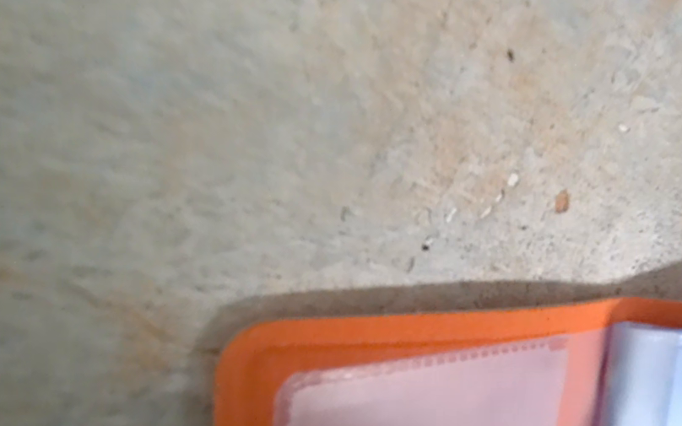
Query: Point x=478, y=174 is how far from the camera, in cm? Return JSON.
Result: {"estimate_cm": 8.9}
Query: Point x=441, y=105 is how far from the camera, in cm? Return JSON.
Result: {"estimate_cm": 8.6}
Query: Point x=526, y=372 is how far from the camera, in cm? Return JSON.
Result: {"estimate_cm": 8.9}
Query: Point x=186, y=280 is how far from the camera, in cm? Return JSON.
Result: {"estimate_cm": 7.3}
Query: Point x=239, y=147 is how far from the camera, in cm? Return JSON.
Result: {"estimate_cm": 7.5}
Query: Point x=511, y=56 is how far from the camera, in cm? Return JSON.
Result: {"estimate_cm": 9.0}
